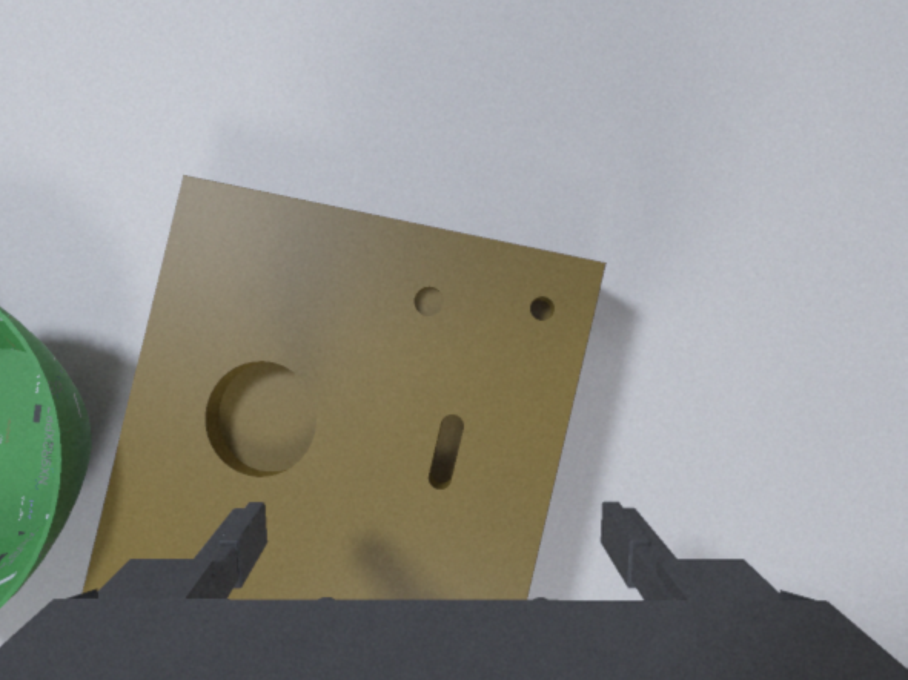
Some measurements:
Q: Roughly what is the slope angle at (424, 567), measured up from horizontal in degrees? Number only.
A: 0
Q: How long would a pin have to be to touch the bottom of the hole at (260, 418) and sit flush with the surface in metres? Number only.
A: 0.011
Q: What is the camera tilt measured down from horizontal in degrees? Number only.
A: 86
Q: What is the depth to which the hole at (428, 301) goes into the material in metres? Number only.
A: 0.003
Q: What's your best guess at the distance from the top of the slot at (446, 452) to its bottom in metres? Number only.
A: 0.012
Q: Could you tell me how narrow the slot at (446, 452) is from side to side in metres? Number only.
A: 0.008
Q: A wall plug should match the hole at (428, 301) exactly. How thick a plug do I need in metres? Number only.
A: 0.011
